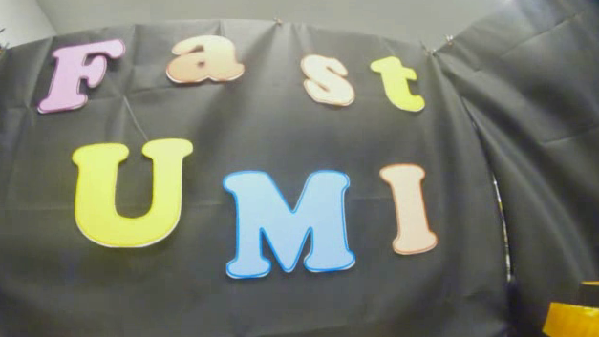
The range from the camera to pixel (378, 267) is 82.6 cm.
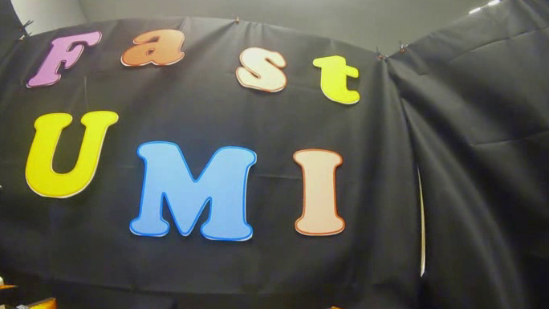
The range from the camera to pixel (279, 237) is 72.0 cm.
